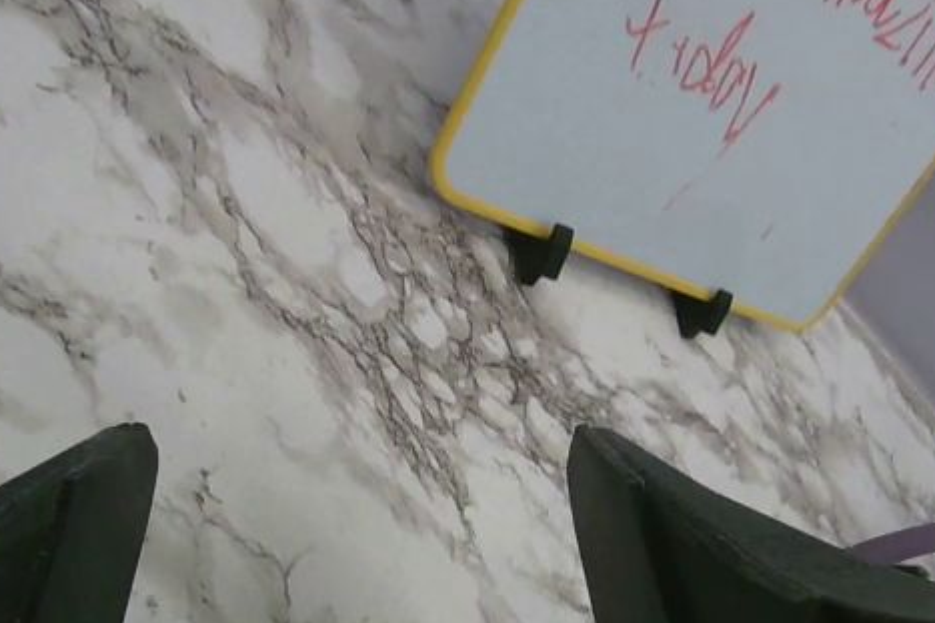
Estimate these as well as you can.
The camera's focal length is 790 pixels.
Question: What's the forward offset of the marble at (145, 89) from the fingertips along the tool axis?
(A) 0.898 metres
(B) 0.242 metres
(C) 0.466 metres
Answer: B

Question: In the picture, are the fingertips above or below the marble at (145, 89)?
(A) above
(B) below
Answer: B

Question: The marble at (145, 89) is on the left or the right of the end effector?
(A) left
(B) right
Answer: A

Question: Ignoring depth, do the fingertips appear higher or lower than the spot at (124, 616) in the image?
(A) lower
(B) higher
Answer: B

